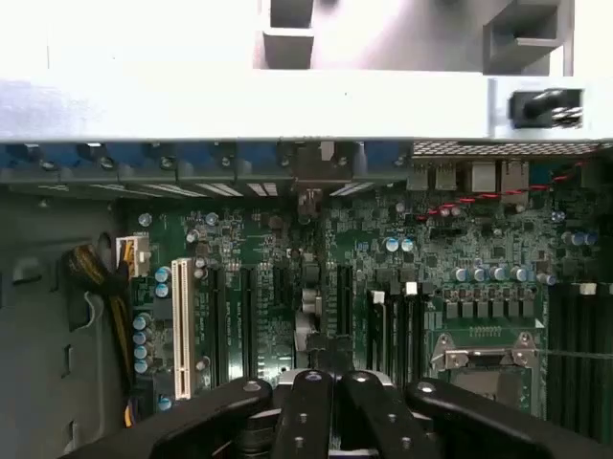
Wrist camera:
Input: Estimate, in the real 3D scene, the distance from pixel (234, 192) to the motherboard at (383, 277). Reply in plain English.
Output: Around 4.3 inches, point to point.
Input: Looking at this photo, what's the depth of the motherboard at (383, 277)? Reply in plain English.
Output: The depth is 9.6 inches.
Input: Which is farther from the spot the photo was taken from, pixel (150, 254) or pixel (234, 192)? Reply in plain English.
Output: Pixel (150, 254) is the more distant one.
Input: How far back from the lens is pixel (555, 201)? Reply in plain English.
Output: Pixel (555, 201) sits about 9.9 inches away.
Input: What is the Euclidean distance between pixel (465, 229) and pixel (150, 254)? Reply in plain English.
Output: I'd say 8.0 inches.
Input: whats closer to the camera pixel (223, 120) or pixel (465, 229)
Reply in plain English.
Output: Pixel (223, 120) is closest.
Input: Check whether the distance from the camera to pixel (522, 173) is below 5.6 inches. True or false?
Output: false
